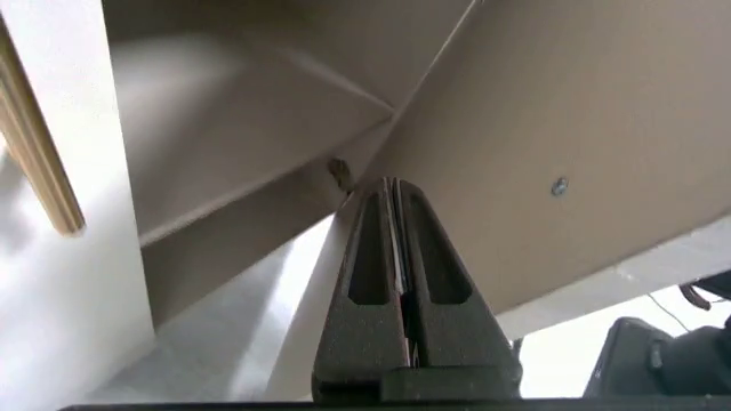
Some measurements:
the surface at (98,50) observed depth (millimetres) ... 135
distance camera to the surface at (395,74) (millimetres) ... 489
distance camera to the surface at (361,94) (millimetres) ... 501
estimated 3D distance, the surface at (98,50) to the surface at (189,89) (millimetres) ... 268
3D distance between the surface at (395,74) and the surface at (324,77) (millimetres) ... 92
